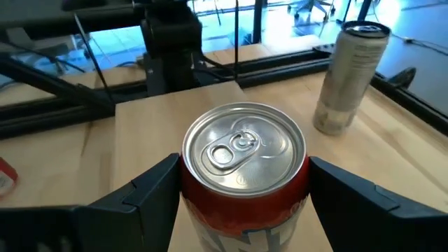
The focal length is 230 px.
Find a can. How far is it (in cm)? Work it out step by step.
Pixel: (245, 157)
Edges: (182, 177), (308, 177)
Size in the image = 308 − 182 = 126 px
True size ≈ 5.4 cm
Distance = focal length × true size / size in the image = 230 × 5.4 / 126 = 9.9 cm
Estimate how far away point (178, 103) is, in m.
0.36
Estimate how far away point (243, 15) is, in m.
3.08
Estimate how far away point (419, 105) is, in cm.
38.8
